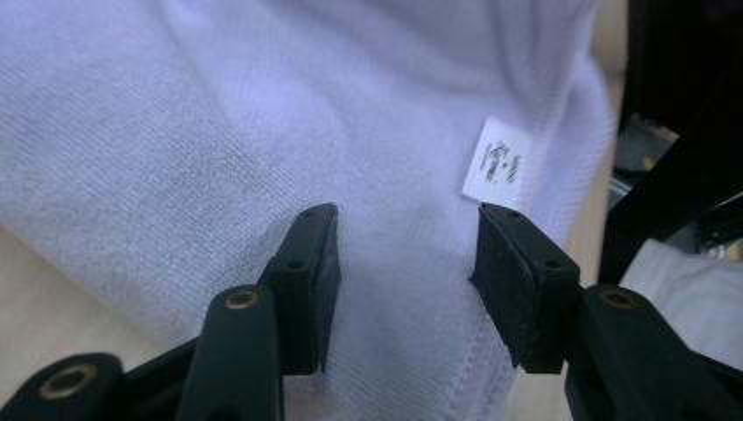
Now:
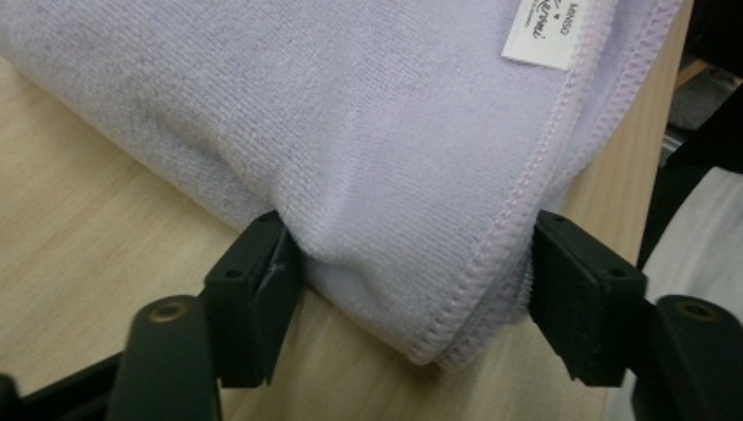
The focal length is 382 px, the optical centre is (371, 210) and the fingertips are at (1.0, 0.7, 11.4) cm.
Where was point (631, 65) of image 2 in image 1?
[567, 204]
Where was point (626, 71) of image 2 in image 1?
[563, 207]
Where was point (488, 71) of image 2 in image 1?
[447, 210]
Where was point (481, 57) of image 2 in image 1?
[441, 197]
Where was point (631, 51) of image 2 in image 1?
[567, 192]
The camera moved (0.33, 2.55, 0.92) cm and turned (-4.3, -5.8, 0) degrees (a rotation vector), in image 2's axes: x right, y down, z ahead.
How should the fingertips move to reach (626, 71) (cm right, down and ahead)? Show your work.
Match in image 1: (563, 207)
Lens distortion: small
Without the rotation = (563, 207) rotated by (4.3, 5.8, 0) degrees = (615, 177)
Disparity in y = 177 - 71 = 106 px
Pixels from centre = 177 - 210 = -33 px
Depth = (focal length · move down - pixels from centre · move ahead) / disparity = (382 · 2.55 - (-33) · 0.92) / 106 = (974.1 - (-30.36)) / 106 = 1004.46 / 106 = 9.5 cm
Right of the camera = (x - centre x) · depth / focal length = (626 - 371) · 9.5 / 382 = 6.3 cm
Down from the camera = (y - centre y) · depth / focal length = (71 - 210) · 9.5 / 382 = -3.5 cm
Offset = (right, down, depth) - fingertips = (6.3, -3.5, 9.5) - (1.0, 0.7, 11.4) = (5.3, -4.2, -1.9) cm
Between the fingers? no
